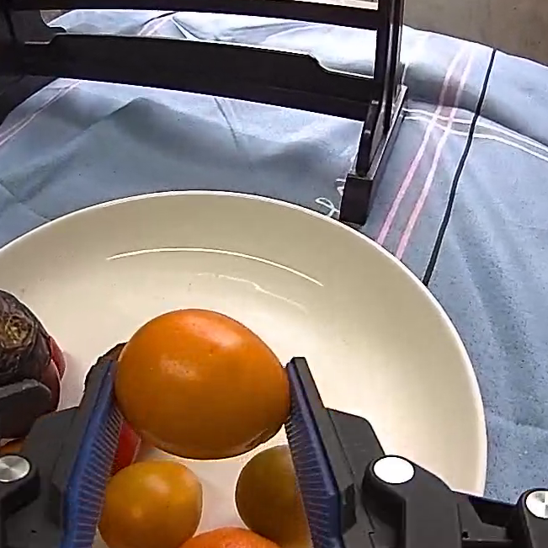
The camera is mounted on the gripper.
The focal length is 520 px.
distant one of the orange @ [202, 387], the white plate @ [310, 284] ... white plate
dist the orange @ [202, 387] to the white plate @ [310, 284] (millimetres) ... 155
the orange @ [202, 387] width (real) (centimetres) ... 3.3
